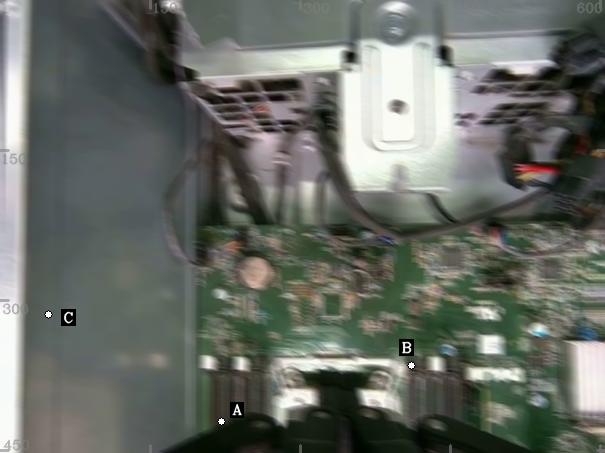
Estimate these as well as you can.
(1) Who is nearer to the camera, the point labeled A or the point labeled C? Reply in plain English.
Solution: That's the point labeled C.
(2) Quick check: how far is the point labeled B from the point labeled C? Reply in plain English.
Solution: Around 190 mm, point to point.
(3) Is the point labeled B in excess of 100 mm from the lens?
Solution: yep
